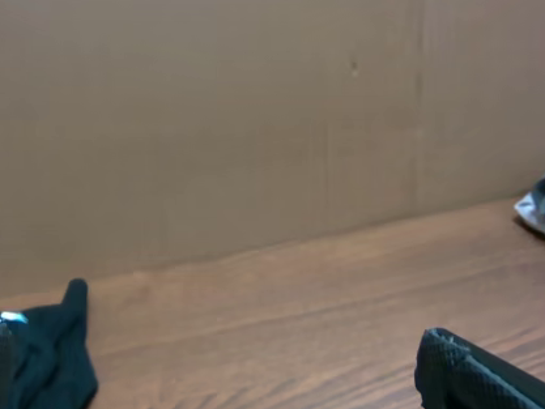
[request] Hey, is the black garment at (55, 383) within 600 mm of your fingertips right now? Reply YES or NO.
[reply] YES
